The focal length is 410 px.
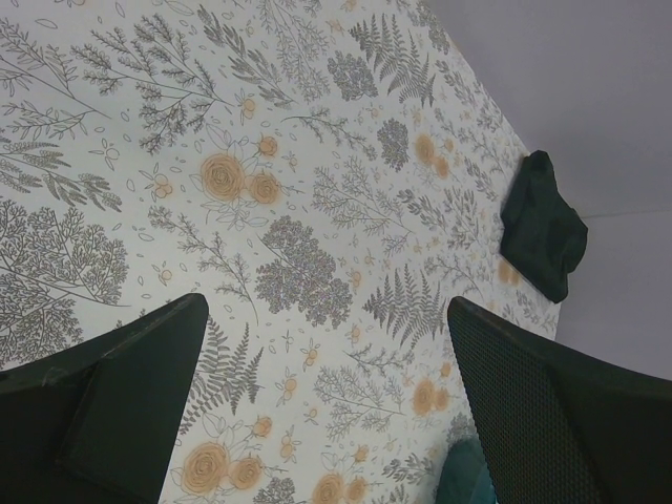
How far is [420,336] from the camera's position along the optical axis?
0.51 meters

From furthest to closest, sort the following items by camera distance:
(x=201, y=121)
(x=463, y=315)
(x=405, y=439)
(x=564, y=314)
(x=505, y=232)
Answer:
(x=564, y=314) → (x=505, y=232) → (x=405, y=439) → (x=201, y=121) → (x=463, y=315)

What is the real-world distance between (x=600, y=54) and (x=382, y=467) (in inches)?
23.74

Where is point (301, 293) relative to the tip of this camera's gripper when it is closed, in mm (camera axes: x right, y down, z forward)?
(-23, 18, 245)

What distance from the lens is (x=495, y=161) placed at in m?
0.65

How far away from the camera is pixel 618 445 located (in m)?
0.06

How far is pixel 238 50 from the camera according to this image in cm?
35.4

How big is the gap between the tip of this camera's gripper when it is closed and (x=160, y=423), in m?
0.07

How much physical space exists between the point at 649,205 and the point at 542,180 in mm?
284

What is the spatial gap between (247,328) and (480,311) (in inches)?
10.37

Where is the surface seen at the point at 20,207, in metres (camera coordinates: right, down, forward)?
(-0.191, -0.030, 0.253)

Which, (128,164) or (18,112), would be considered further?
(128,164)

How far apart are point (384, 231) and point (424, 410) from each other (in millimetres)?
234

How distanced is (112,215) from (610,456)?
0.30 metres

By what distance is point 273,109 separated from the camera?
376mm

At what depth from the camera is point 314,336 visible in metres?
0.40

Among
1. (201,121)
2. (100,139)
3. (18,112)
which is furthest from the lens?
(201,121)

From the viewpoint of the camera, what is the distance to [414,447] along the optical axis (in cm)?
50.3

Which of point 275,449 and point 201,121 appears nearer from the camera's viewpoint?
point 201,121

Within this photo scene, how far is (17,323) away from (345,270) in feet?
0.92

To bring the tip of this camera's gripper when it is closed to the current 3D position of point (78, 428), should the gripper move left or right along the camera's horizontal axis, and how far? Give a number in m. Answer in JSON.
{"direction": "left", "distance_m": 0.045}

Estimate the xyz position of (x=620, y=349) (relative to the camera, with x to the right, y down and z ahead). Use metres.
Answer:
(0.535, 0.171, 0.745)

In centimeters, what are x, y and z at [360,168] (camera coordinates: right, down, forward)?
(3.6, -9.5, 44.9)

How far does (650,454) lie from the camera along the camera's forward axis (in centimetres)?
5.6

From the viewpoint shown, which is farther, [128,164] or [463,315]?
[128,164]

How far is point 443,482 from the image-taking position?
531 mm

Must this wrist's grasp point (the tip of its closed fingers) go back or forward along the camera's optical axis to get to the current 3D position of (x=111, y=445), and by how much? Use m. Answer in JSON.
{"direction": "back", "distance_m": 0.062}
